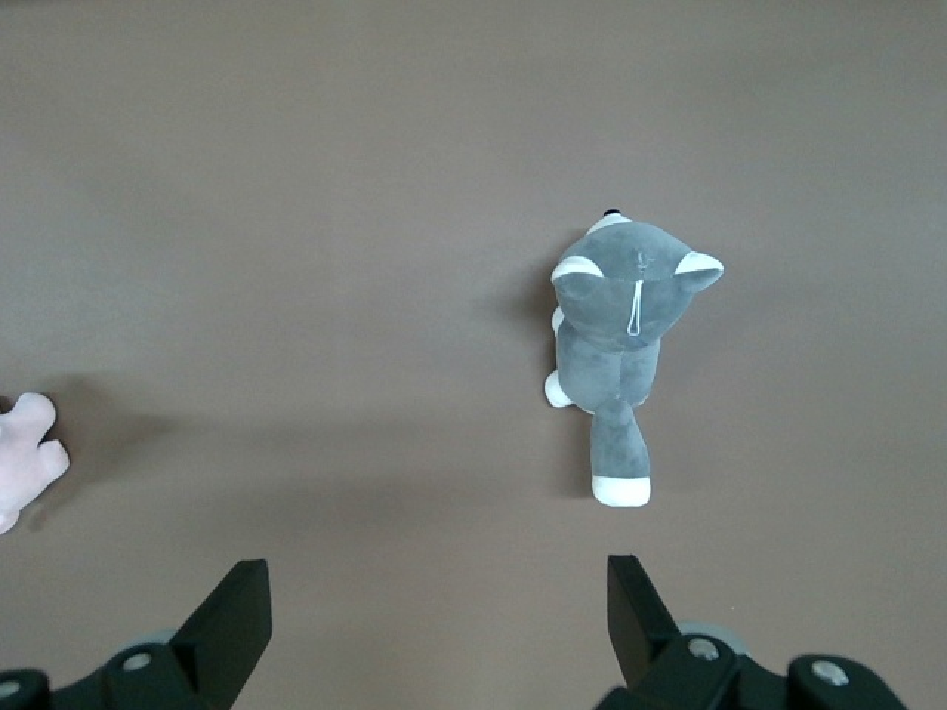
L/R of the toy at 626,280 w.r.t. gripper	right
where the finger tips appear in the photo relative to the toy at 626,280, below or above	below
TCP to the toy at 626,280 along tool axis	31.2 centimeters
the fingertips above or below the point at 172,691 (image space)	above
